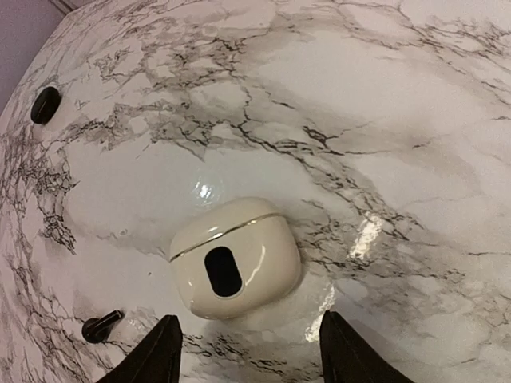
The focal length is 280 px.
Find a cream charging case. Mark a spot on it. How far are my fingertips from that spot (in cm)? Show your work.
Where the fingertips would meet: at (251, 328), depth ≈ 9.4 cm
Cream charging case: at (235, 258), depth ≈ 9.7 cm
Forward = object depth - fingertip depth = 9.7 - 9.4 = 0.3 cm
Right of the fingertips ≈ -0.6 cm
Down from the fingertips ≈ -2.7 cm
Straight-line distance = √(forward² + right² + down²) = √(0.3² + (-0.6)² + (-2.7)²) = 2.8 cm
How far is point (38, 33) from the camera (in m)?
0.47
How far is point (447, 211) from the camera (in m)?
0.09
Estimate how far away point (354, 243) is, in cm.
10.5
